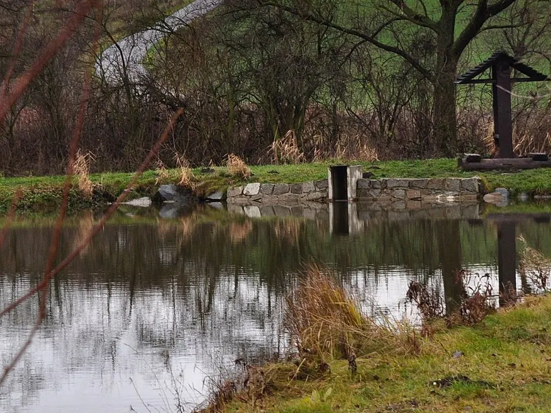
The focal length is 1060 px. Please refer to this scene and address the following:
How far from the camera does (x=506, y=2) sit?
80.6 ft

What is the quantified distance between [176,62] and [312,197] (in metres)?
7.25

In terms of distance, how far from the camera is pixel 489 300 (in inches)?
375

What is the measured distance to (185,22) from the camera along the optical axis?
2736cm

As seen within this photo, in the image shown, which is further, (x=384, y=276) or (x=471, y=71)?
(x=471, y=71)

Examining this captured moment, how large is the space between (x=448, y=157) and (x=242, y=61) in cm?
585

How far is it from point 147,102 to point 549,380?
2142 centimetres

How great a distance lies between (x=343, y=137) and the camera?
27.0 m

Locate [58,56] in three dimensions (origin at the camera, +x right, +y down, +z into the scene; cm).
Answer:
(-523, -364, 2579)

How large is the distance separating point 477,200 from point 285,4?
946 centimetres

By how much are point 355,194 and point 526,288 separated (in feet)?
36.6

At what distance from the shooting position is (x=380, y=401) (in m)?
6.52

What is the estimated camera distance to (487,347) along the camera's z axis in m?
7.46

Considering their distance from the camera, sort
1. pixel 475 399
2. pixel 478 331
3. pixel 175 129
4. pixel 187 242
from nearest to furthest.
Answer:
pixel 475 399, pixel 478 331, pixel 187 242, pixel 175 129

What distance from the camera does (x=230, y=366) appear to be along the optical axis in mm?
8127

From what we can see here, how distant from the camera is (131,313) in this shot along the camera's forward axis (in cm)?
1056

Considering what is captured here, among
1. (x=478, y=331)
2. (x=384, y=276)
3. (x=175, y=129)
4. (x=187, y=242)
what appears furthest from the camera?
(x=175, y=129)

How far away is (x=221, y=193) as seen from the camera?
2223 cm

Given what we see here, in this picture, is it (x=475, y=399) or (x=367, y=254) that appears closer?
(x=475, y=399)

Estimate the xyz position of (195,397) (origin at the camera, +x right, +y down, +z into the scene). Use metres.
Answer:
(-0.53, 1.29, 7.38)

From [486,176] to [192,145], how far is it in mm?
8530

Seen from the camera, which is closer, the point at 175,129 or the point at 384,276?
the point at 384,276

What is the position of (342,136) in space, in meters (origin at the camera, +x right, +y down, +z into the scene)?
(1.72, -1.80, 27.08)
